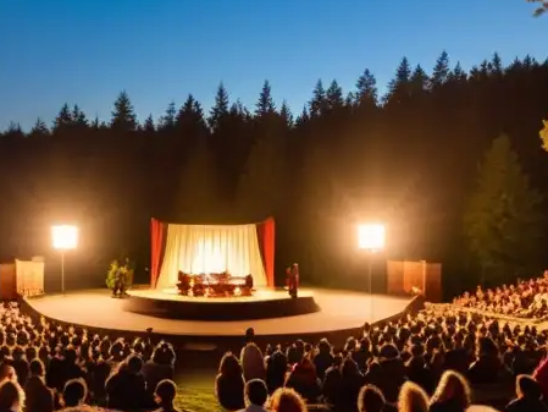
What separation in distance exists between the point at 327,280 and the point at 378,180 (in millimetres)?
6842

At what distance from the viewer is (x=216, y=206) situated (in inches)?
1341

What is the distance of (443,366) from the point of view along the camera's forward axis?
8.21m

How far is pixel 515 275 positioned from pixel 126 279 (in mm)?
14796

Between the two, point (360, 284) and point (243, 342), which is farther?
point (360, 284)

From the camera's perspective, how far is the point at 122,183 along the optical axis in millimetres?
36831

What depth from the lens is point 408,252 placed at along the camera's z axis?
30829 millimetres

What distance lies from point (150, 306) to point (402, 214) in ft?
60.9

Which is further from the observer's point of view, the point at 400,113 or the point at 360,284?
the point at 400,113

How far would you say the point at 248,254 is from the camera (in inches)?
808

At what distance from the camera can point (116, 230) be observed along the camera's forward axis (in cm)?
3480

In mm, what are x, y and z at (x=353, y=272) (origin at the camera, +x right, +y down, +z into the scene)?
(3185, 2648, 29187)

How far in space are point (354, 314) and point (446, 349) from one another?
7076 millimetres

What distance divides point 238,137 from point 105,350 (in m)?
31.8

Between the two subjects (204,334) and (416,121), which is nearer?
(204,334)

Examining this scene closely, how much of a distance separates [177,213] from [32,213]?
854 centimetres

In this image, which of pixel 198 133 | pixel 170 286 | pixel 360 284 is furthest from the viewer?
pixel 198 133

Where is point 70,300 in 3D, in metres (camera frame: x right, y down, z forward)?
(-5.46, 2.49, 18.08)

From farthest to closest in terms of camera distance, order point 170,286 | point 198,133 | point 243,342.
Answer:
point 198,133 > point 170,286 > point 243,342

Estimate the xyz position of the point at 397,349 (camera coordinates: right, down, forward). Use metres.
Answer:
(1.53, 1.78, 9.09)

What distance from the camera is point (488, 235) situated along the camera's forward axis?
1042 inches

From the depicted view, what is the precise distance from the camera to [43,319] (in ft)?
49.4

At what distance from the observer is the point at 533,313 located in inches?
655
